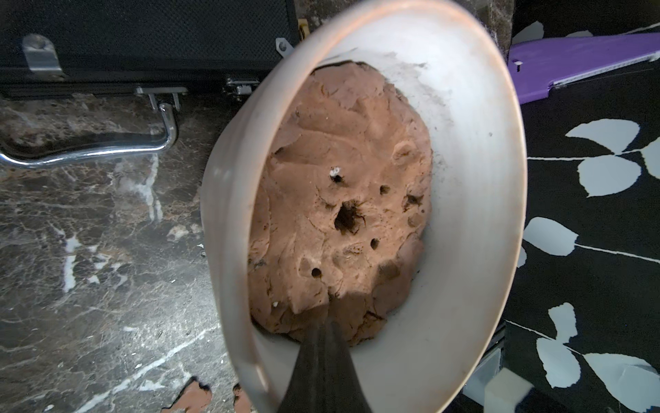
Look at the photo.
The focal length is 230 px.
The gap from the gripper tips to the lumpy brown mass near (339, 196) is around 59 mm.
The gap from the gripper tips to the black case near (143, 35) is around 181 mm.
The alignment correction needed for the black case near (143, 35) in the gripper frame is 106 mm to the left and 108 mm up.
